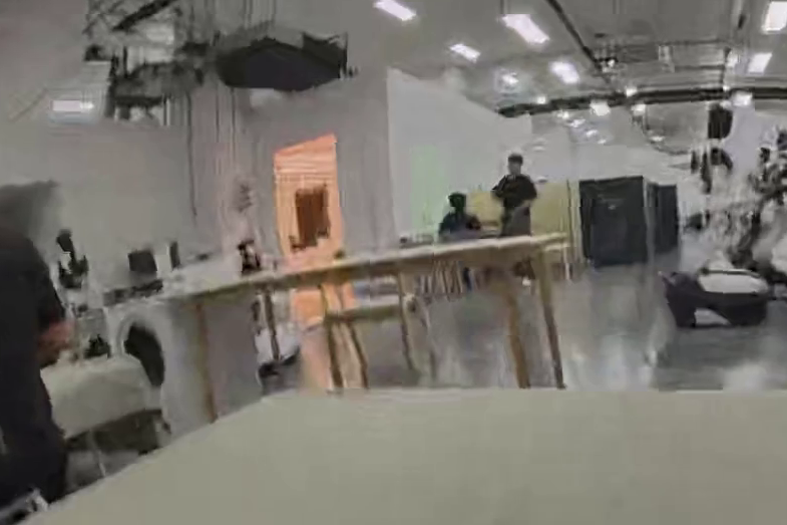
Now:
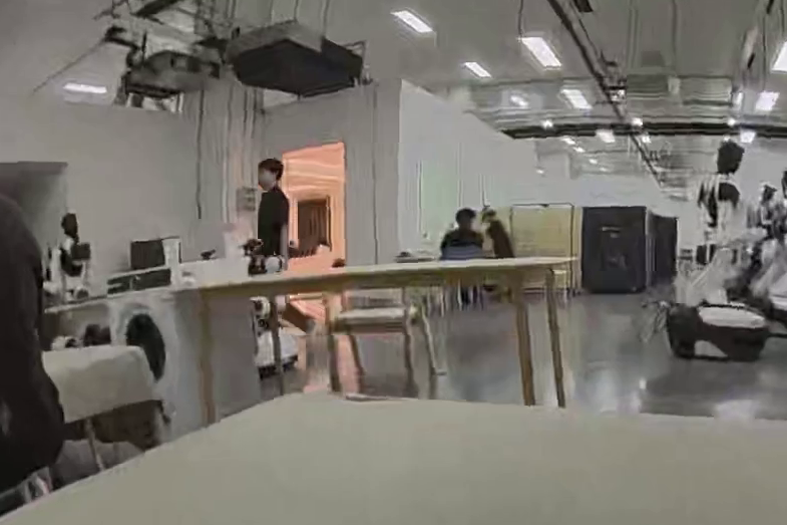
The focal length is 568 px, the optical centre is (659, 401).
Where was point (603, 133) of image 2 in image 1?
[596, 105]
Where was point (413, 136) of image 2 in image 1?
[404, 122]
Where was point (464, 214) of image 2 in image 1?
[457, 197]
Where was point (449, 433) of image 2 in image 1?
[439, 423]
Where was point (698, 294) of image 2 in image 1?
[699, 261]
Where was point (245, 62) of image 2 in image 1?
[228, 65]
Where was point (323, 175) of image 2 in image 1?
[316, 168]
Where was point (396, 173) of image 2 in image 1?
[388, 161]
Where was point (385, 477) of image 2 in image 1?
[365, 475]
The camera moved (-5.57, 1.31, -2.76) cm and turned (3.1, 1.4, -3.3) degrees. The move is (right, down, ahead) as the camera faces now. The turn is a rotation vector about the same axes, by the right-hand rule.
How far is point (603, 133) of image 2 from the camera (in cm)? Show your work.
Same point in image 1: (596, 105)
Lens distortion: too large to triangulate
Estimated depth ≈ 785.7 cm
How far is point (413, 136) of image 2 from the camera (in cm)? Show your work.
Same point in image 1: (404, 122)
Lens distortion: too large to triangulate
Estimated depth ≈ 640.6 cm
